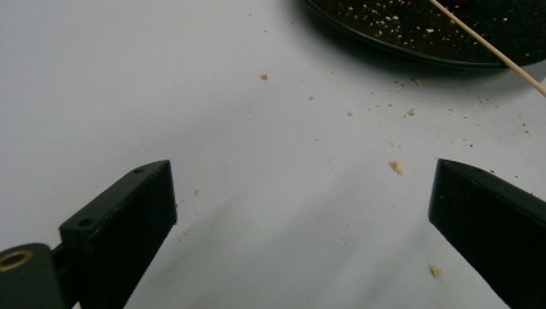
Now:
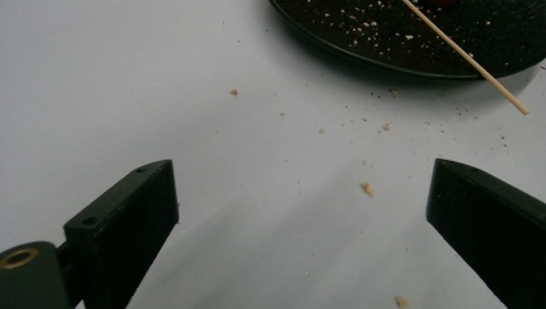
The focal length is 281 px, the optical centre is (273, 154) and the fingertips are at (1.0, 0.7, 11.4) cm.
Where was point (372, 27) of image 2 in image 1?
[394, 21]
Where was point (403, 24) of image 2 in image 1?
[424, 19]
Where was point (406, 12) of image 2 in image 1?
[425, 8]
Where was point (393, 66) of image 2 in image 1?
[419, 53]
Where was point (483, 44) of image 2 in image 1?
[502, 38]
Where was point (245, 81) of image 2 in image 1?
[274, 67]
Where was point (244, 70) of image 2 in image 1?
[272, 57]
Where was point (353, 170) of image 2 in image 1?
[381, 151]
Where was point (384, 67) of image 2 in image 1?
[410, 54]
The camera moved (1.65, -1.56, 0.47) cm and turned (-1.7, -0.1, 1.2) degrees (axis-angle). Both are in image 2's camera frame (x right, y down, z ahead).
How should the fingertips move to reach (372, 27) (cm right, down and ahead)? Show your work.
Match in image 1: (394, 21)
Lens distortion: small
With the camera's turn undone = (394, 21) rotated by (1.7, 0.1, -1.2) degrees = (393, 8)
Shift in x = 393 - 372 = 21 px
Pixels from centre = 393 - 273 = 120 px
Depth = (focal length · move right - pixels from centre · move ahead) / shift = (281 · 1.65 - 120 · 0.47) / 21 = (463.65 - 56.4) / 21 = 407.25 / 21 = 19.4 cm
Right of the camera = (x - centre x) · depth / focal length = (372 - 273) · 19.4 / 281 = 6.8 cm
Down from the camera = (y - centre y) · depth / focal length = (27 - 154) · 19.4 / 281 = -8.8 cm
Offset = (right, down, depth) - fingertips = (6.8, -8.8, 19.4) - (1.0, 0.7, 11.4) = (5.8, -9.5, 8.0) cm
Between the fingers? no
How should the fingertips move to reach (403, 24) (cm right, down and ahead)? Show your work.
Match in image 1: (424, 19)
Lens distortion: small
With the camera's turn undone = (424, 19) rotated by (1.7, 0.1, -1.2) degrees = (424, 5)
Shift in x = 424 - 403 = 21 px
Pixels from centre = 424 - 273 = 151 px
Depth = (focal length · move right - pixels from centre · move ahead) / shift = (281 · 1.65 - 151 · 0.47) / 21 = (463.65 - 70.97) / 21 = 392.68 / 21 = 18.7 cm
Right of the camera ≈ 8.8 cm
Down from the camera ≈ -8.8 cm
Offset = (right, down, depth) - fingertips = (8.8, -8.8, 18.7) - (1.0, 0.7, 11.4) = (7.8, -9.5, 7.3) cm
Between the fingers? no
